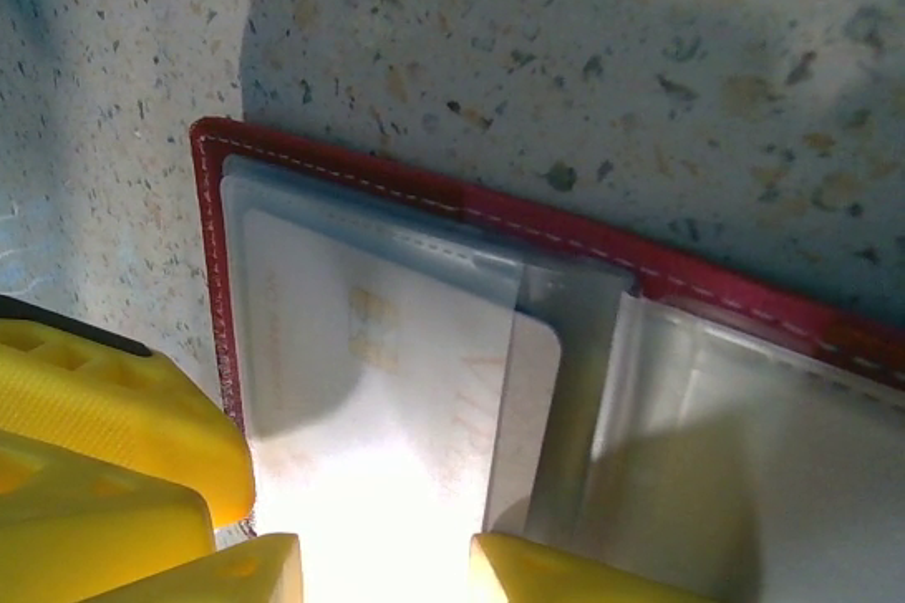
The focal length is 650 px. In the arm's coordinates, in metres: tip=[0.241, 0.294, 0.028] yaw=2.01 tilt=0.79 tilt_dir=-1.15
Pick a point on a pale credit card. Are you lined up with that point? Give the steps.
Pale credit card: at (408, 385)
Where the gripper would land if lowered straight down: (428, 534)
Error right in the picture ≈ -0.002 m
Error up in the picture ≈ 0.025 m
Picture right, in the arm's axes = (cos(yaw), sin(yaw)) = (cos(2.01), sin(2.01)) = (-0.425, 0.905)
Picture up, in the arm's axes = (-sin(yaw), cos(yaw)) = (-0.905, -0.425)
Move = error right × picture right + error up × picture up = -0.002 × (-0.425, 0.905) + 0.025 × (-0.905, -0.425) = (-0.022, -0.012) m
Goal = tip + move = (0.241, 0.294) + (-0.022, -0.012) = (0.219, 0.282) m
Distance to move = √((-0.022)² + (-0.012)²) = 0.025 m
Lined up (within 0.02 m)? 0.025 ≥ 0.02, so no
